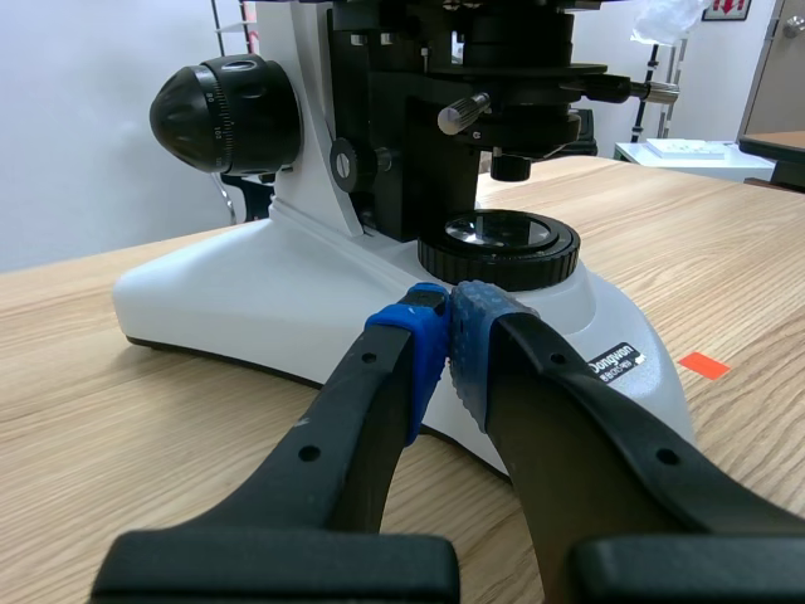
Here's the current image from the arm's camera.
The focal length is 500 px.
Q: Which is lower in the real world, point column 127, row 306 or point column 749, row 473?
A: point column 749, row 473
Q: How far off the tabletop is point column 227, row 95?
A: 13.5 centimeters
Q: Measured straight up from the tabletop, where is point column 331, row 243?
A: 6.9 centimeters
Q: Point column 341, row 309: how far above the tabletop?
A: 5.5 centimeters
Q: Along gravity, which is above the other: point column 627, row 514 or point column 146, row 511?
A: point column 627, row 514
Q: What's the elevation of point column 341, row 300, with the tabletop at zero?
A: 5.7 centimeters
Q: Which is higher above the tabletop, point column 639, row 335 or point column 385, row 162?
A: point column 385, row 162
